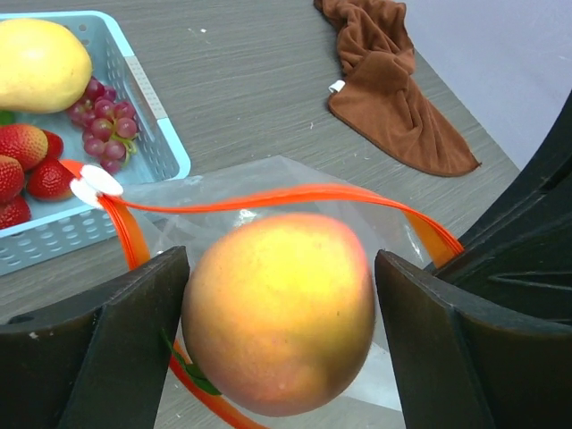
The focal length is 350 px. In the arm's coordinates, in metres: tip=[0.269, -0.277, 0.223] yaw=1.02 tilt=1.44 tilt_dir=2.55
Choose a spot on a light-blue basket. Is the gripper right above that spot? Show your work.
Light-blue basket: at (60, 228)
Where the gripper would land: (281, 255)
Error right in the image ≈ -0.130 m
Error up in the image ≈ 0.063 m
Image right, in the arm's axes = (cos(yaw), sin(yaw)) = (cos(1.02), sin(1.02)) = (0.523, 0.852)
Image up, in the arm's axes = (-sin(yaw), cos(yaw)) = (-0.852, 0.523)
Move = error right · image right + error up · image up = -0.130 · (0.523, 0.852) + 0.063 · (-0.852, 0.523) = (-0.122, -0.078) m
Goal = tip + move = (0.269, -0.277) + (-0.122, -0.078) = (0.147, -0.355) m
Distance to move = √((-0.122)² + (-0.078)²) = 0.145 m
Lined up (within 0.02 m)? 0.145 ≥ 0.02, so no
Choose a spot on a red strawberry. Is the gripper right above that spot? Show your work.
Red strawberry: at (50, 178)
Where the gripper would land: (281, 255)
Error right in the image ≈ -0.159 m
Error up in the image ≈ 0.119 m
Image right, in the arm's axes = (cos(yaw), sin(yaw)) = (cos(1.02), sin(1.02)) = (0.523, 0.852)
Image up, in the arm's axes = (-sin(yaw), cos(yaw)) = (-0.852, 0.523)
Move = error right · image right + error up · image up = -0.159 · (0.523, 0.852) + 0.119 · (-0.852, 0.523) = (-0.185, -0.073) m
Goal = tip + move = (0.269, -0.277) + (-0.185, -0.073) = (0.084, -0.350) m
Distance to move = √((-0.185)² + (-0.073)²) = 0.199 m
Lined up (within 0.02 m)? 0.199 ≥ 0.02, so no
